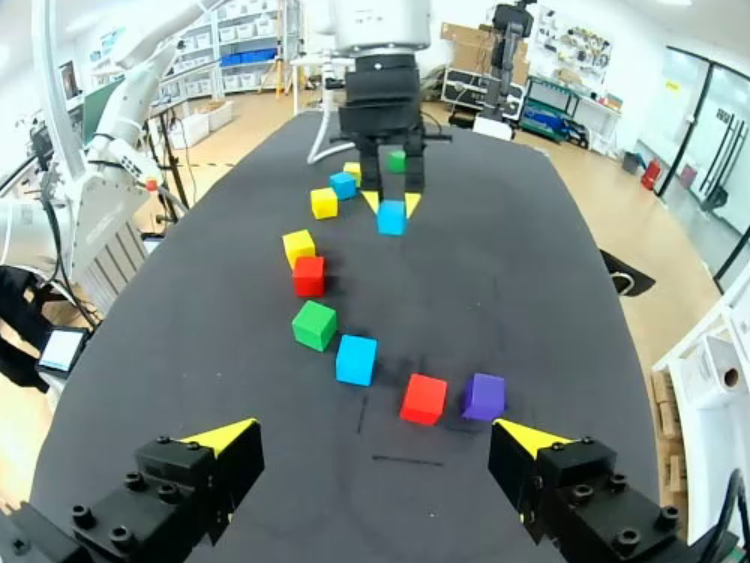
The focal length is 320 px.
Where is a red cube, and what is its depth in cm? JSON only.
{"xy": [426, 395], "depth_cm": 24.0}
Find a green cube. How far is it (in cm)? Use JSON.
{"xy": [315, 323], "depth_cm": 27.3}
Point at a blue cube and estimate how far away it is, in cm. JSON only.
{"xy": [356, 353], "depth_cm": 25.7}
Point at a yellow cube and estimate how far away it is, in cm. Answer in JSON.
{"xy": [299, 245], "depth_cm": 33.6}
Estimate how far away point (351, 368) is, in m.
0.254
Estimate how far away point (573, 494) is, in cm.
5.7
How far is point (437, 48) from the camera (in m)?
2.658
